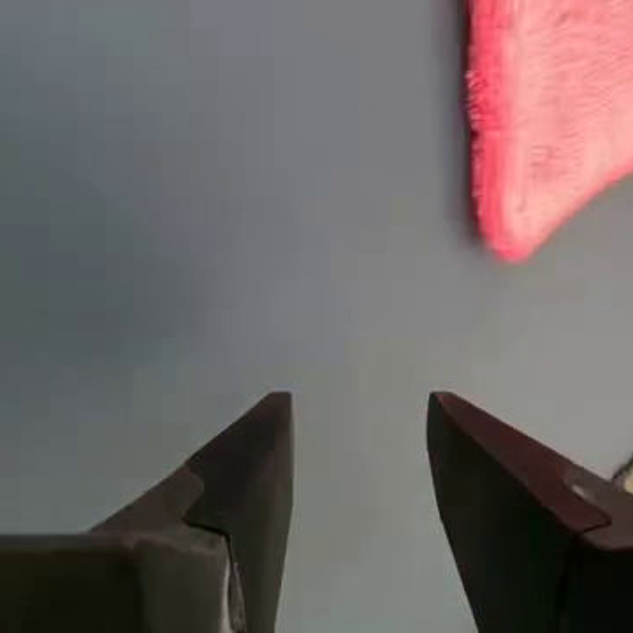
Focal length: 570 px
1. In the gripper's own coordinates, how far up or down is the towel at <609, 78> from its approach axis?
It's 6.6 centimetres up.
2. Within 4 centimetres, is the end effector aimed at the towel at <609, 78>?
nope
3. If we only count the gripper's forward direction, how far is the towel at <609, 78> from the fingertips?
The towel at <609, 78>: 8.3 centimetres.
